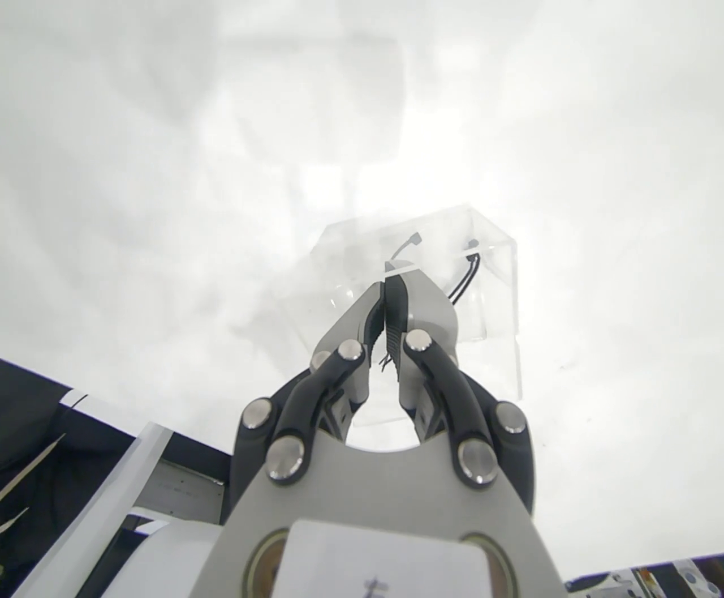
range to the spot at 194,346 - 0.17 m.
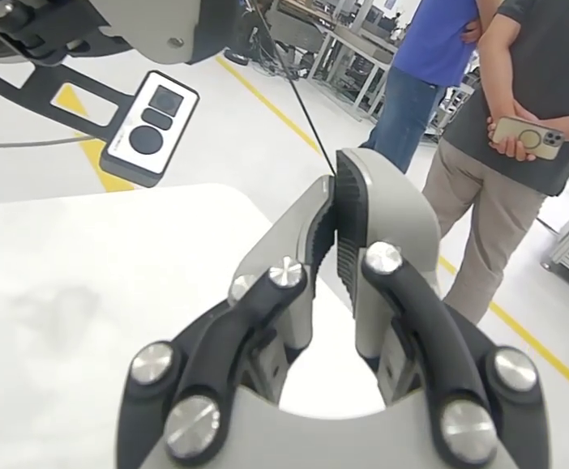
range to the spot at 53,371 - 0.34 m.
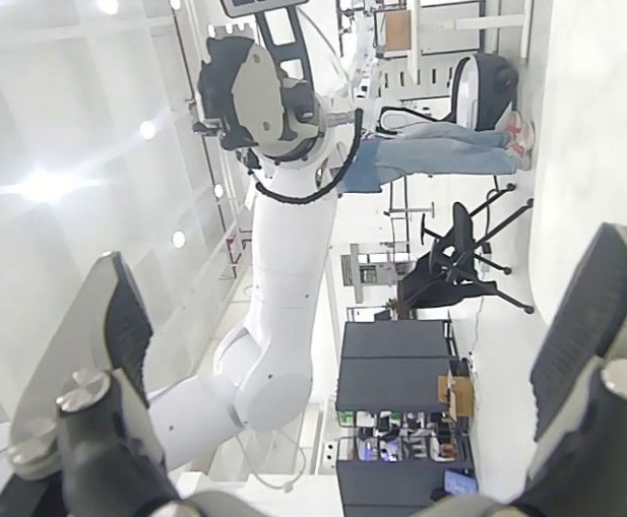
range to the spot at 0,55 - 4.46 m.
